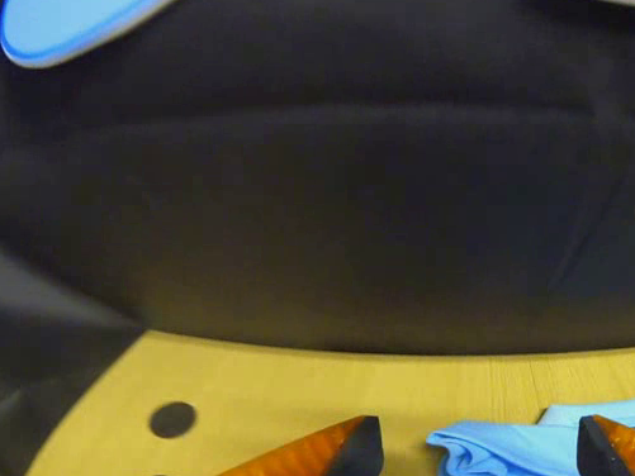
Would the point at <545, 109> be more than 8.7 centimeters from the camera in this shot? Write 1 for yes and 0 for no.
1

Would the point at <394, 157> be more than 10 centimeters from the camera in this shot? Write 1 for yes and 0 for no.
1

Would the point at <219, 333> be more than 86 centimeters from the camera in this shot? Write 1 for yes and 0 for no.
0

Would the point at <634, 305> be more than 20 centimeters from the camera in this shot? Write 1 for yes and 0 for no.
1

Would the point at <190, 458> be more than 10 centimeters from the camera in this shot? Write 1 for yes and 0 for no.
1

